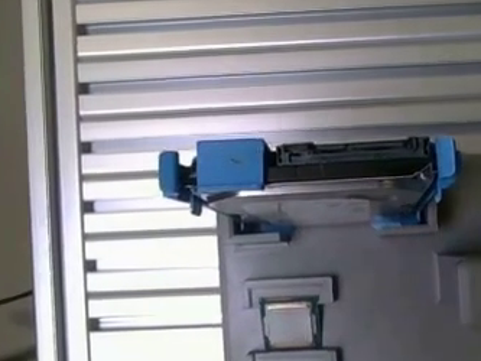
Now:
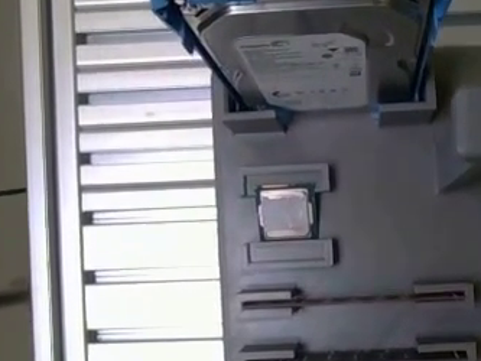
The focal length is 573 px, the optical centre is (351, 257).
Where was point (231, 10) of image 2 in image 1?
[240, 193]
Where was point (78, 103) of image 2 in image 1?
[84, 212]
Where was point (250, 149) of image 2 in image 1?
[254, 261]
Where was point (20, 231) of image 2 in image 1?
[20, 267]
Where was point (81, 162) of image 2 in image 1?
[87, 270]
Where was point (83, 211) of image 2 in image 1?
[89, 317]
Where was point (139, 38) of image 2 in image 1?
[143, 146]
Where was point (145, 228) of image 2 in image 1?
[151, 335]
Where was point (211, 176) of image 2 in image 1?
[216, 284]
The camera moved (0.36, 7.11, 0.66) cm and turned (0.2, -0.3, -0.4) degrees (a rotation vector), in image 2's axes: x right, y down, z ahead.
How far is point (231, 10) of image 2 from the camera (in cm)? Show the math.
Same point in image 1: (240, 193)
Lens distortion: small
Corrected for the turn = (240, 193) rotated by (-0.2, 0.3, 0.4) degrees = (244, 194)
Parallax in y = 194 - 10 = 184 px
Pixels from centre = 194 - 257 = -63 px
Depth = (focal length · move down - pixels from centre · move ahead) / parallax = (573 · 7.11 - (-63) · 0.66) / 184 = (4074.03 - (-41.58)) / 184 = 4115.61 / 184 = 22.4 cm
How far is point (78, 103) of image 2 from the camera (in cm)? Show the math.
Same point in image 1: (84, 212)
Lens distortion: small
Corrected for the turn = (84, 212) rotated by (-0.2, 0.3, 0.4) degrees = (88, 212)
Parallax in y = 212 - 103 = 109 px
Pixels from centre = 212 - 257 = -45 px
Depth = (focal length · move down - pixels from centre · move ahead) / parallax = (573 · 7.11 - (-45) · 0.66) / 109 = (4074.03 - (-29.7)) / 109 = 4103.73 / 109 = 37.6 cm
